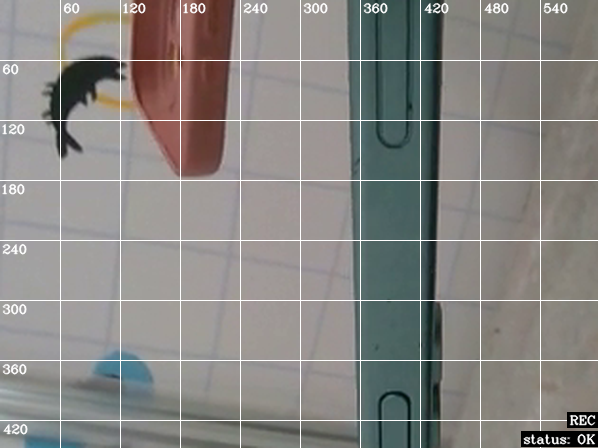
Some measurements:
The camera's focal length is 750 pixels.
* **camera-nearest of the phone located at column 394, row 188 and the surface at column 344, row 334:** the phone located at column 394, row 188
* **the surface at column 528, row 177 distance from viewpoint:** 21.5 in
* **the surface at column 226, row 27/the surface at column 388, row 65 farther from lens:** the surface at column 226, row 27
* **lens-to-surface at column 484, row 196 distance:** 21.8 in
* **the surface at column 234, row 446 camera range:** 24.5 in
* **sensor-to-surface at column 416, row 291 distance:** 3.2 in
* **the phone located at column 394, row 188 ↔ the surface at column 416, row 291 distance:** 0.5 in
